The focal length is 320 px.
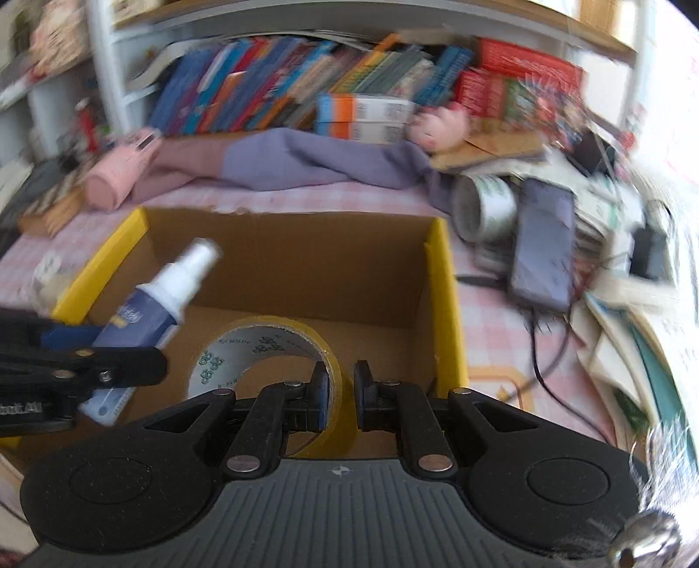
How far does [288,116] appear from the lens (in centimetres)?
55.3

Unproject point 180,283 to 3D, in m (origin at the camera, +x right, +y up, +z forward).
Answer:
(-0.084, 0.004, 0.162)

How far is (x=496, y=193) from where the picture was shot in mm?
325

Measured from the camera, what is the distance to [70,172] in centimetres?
52.0

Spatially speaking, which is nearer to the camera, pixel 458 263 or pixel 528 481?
pixel 528 481

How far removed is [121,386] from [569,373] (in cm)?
34.1

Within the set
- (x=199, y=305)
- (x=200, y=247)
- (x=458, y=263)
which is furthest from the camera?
(x=458, y=263)

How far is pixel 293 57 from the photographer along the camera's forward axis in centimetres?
45.6

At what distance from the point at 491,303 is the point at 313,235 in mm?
199

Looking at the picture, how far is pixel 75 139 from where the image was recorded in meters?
0.640

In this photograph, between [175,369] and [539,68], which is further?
[539,68]

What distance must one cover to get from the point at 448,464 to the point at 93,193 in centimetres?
60.1

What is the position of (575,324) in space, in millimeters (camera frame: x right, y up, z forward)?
(249, -36, 276)

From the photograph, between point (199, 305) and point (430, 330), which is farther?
point (199, 305)

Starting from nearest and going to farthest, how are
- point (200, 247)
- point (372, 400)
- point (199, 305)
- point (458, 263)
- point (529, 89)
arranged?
point (372, 400), point (200, 247), point (199, 305), point (458, 263), point (529, 89)

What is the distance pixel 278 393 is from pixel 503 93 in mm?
646

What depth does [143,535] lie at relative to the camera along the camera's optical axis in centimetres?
3.2

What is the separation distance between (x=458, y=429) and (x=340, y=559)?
0.052 meters

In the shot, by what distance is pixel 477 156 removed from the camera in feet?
1.370

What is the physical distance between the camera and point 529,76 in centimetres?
40.1

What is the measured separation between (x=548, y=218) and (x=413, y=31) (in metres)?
0.411

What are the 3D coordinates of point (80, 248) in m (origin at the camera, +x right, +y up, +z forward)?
(-0.399, 0.066, 0.389)

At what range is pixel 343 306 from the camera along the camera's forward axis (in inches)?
11.10
